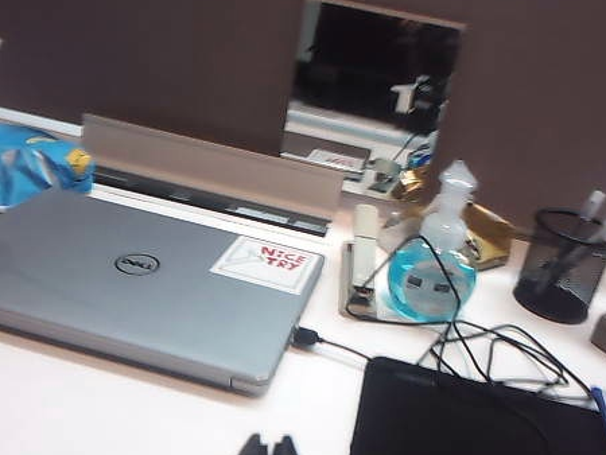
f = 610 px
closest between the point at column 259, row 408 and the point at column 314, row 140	the point at column 259, row 408
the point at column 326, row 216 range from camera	81 centimetres
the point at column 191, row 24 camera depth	81 centimetres
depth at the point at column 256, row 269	61 centimetres
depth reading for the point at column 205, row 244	64 centimetres
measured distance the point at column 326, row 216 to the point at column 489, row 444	41 centimetres
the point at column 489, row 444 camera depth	46 centimetres
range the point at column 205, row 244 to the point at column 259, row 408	22 centimetres
